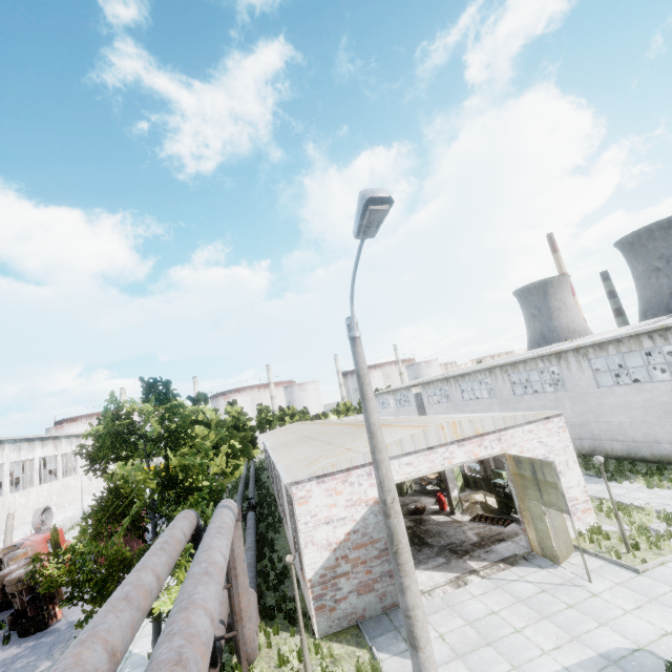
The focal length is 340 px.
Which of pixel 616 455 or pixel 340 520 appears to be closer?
pixel 340 520

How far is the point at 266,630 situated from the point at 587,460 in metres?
22.2

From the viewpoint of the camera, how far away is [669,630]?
8750 mm

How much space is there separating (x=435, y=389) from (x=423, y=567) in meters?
35.9

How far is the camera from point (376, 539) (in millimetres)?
12305

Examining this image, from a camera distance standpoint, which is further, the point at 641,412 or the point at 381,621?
the point at 641,412

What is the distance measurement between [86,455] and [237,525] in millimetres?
4861

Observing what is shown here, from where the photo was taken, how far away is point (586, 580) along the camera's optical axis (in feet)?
36.5

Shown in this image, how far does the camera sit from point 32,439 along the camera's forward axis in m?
31.8

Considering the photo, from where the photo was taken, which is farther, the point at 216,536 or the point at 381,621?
the point at 381,621

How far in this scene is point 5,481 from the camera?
2786 centimetres

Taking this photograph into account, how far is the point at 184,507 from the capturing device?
10789 millimetres

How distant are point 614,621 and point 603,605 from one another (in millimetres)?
711

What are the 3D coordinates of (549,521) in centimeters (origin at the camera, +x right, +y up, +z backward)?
(797, -691, -1253)

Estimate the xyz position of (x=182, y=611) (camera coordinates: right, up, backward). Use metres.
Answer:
(-1.76, -3.15, -3.83)

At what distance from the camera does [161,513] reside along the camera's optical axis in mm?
10023

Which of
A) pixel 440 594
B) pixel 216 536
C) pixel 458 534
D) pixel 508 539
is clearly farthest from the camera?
pixel 458 534

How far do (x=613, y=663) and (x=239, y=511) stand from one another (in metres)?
9.96

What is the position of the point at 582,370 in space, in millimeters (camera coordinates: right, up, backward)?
(17920, -2484, -24453)

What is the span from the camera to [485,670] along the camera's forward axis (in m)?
8.66

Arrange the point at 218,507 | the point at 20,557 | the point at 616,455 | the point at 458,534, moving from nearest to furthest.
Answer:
the point at 218,507
the point at 458,534
the point at 20,557
the point at 616,455

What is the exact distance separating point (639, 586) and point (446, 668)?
6.86 meters

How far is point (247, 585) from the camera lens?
9.41 meters
